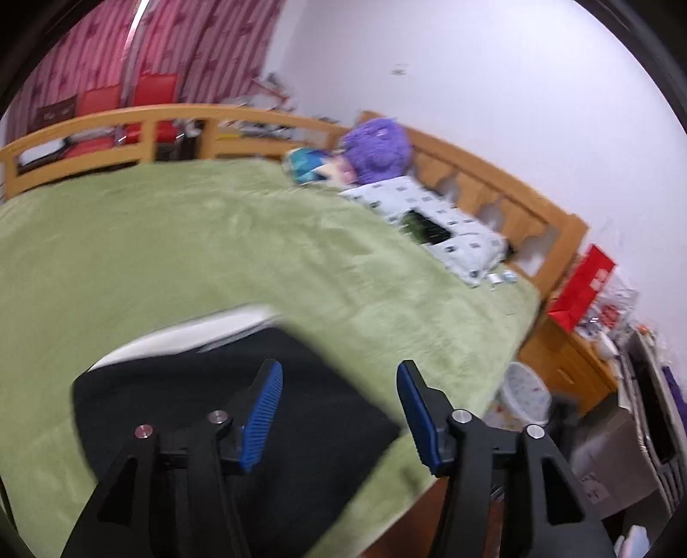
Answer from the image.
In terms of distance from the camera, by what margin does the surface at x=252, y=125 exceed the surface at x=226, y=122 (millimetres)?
250 millimeters
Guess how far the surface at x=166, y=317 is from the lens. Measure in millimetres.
346 millimeters
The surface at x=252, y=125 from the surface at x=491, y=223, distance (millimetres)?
1783 millimeters
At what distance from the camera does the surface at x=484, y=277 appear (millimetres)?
826 millimeters
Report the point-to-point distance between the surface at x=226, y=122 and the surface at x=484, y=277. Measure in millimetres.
1791 millimeters
